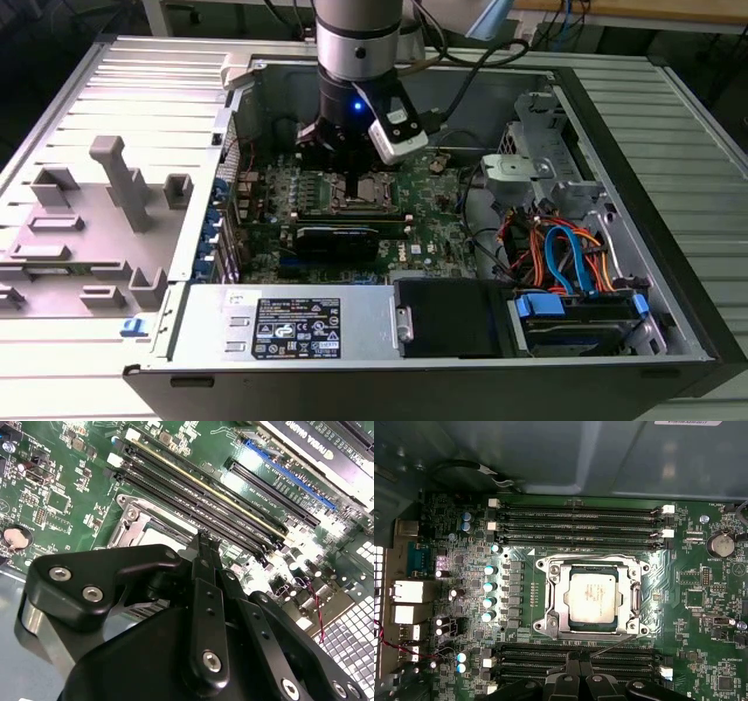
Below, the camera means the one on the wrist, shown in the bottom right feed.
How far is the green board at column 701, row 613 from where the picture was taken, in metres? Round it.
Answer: roughly 0.21 m
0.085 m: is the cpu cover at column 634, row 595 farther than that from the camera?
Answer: yep
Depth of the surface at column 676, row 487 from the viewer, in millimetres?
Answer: roughly 184 mm
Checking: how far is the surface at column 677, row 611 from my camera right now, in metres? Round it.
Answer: roughly 0.21 m
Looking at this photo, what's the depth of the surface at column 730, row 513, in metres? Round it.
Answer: roughly 0.21 m
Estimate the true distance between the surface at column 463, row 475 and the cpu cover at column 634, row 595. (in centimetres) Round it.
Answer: roughly 17 cm
